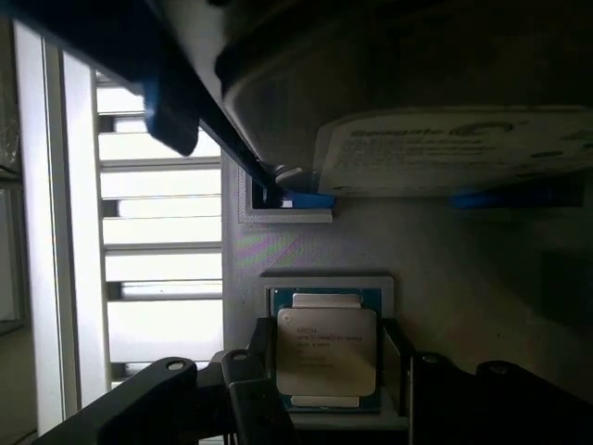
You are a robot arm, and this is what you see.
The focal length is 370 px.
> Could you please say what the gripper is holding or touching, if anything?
A computer processor (CPU), apparently in a grey frame
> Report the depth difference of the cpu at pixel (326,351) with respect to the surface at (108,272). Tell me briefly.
Something like -2.9 cm.
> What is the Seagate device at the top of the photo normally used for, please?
Storing computer data
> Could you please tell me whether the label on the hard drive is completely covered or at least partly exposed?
The label on the hard drive is at least partly exposed.
